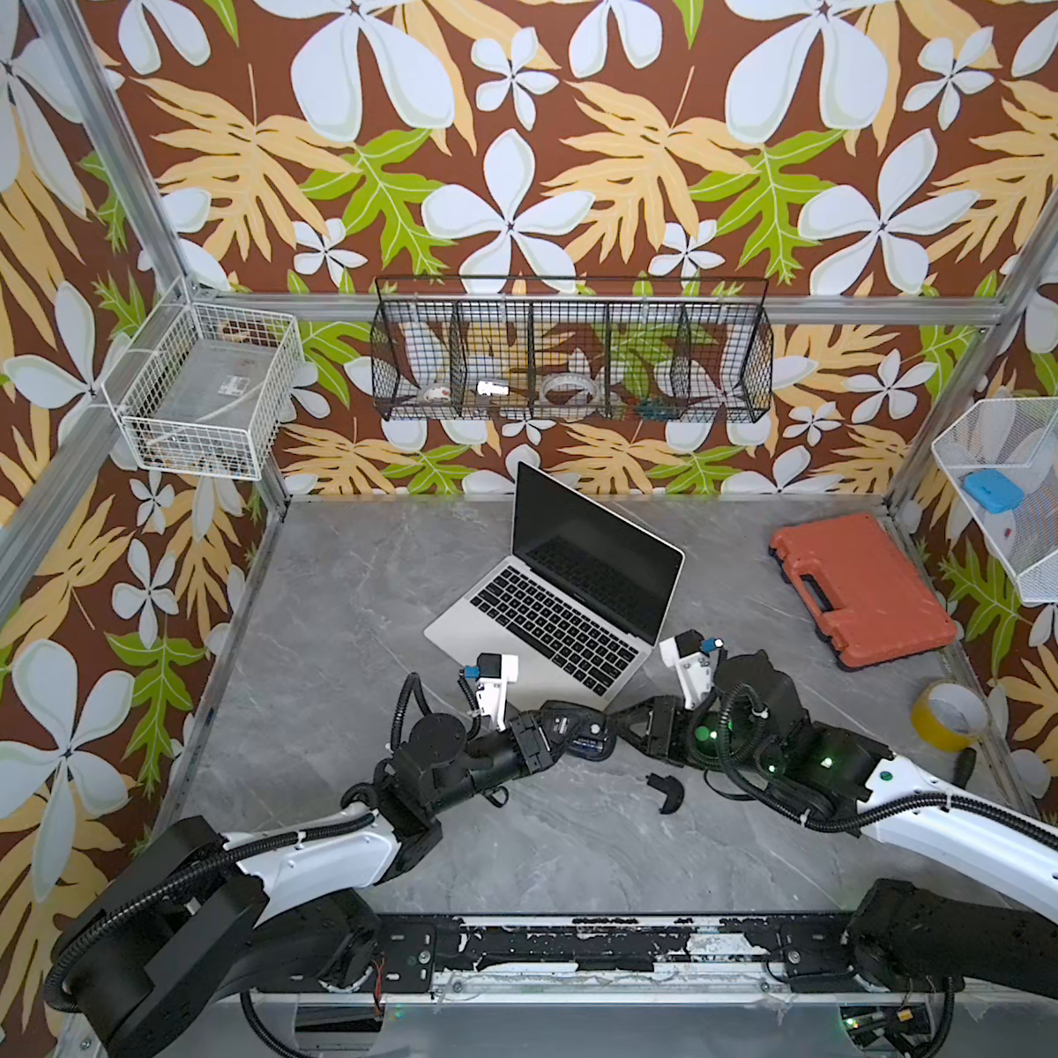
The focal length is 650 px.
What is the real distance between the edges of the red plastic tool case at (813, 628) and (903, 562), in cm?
19.8
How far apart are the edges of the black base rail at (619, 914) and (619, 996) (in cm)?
8.3
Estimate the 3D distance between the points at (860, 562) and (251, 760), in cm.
98.6
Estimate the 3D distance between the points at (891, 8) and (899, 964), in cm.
99.8
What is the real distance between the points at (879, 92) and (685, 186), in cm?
23.2
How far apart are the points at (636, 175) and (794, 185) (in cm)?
20.6
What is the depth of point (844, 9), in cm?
68.9
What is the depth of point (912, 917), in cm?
63.1
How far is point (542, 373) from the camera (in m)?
1.023
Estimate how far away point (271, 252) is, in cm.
90.0
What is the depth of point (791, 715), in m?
0.592
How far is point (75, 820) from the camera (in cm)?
73.6
